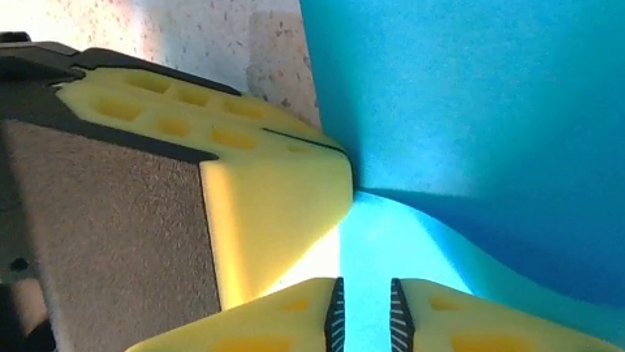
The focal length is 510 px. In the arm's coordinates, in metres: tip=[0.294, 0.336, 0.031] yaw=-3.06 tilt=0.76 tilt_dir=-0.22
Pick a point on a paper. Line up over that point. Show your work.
Paper: at (527, 17)
Spot straight below the gripper: (443, 251)
Offset right in the image ≈ 0.016 m
Offset up in the image ≈ 0.051 m
Image right, in the arm's axes = (cos(yaw), sin(yaw)) = (cos(-3.06), sin(-3.06)) = (-0.997, -0.082)
Image up, in the arm's axes = (-sin(yaw), cos(yaw)) = (0.082, -0.997)
Move = offset right * image right + offset up * image up = 0.016 * (-0.997, -0.082) + 0.051 * (0.082, -0.997) = (-0.012, -0.052) m
Target = tip + move = (0.294, 0.336) + (-0.012, -0.052) = (0.282, 0.284) m
Length of the move = sqrt((-0.012)^2 + (-0.052)^2) = 0.053 m
Already lined up (within 0.02 m)? 0.053 >= 0.02, so no
